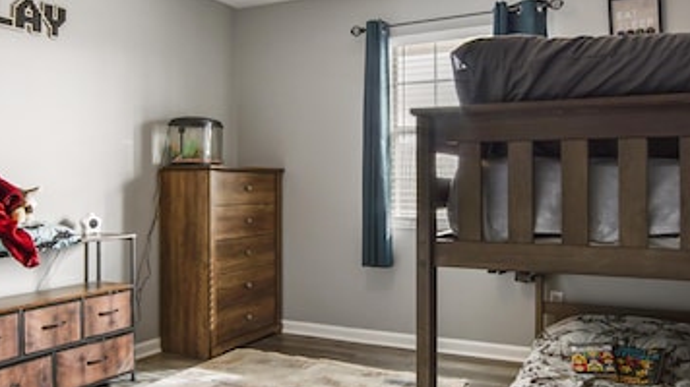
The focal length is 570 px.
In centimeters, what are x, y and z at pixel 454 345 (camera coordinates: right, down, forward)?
(75, 104, 383)

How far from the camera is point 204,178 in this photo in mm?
3814

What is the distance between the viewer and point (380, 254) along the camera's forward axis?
4001mm

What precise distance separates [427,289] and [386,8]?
10.5 feet

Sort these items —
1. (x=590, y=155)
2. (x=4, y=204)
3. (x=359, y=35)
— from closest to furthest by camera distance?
(x=590, y=155)
(x=4, y=204)
(x=359, y=35)

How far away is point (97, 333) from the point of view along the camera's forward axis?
126 inches

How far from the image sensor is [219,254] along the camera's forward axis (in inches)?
153

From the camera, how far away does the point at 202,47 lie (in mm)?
4462

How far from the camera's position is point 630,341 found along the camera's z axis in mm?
2567

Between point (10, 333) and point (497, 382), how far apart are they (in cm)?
249

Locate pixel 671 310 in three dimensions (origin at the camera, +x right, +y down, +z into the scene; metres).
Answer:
(1.82, 0.65, 3.03)

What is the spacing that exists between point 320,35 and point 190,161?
4.42 feet

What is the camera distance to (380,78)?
13.1 feet

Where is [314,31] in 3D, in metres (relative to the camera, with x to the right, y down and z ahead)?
(-0.21, -1.22, 4.41)

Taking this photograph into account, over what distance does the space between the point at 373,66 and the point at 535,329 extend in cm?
206

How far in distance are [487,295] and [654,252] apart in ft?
8.98

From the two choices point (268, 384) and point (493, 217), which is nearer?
point (493, 217)

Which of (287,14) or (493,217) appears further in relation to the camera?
(287,14)

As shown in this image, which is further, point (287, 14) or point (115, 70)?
point (287, 14)

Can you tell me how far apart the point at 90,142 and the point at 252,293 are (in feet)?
4.79

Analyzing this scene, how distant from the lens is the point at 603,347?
2.47 m

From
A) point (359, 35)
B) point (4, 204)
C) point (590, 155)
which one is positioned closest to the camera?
point (590, 155)

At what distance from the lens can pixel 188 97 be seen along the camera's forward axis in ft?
14.2
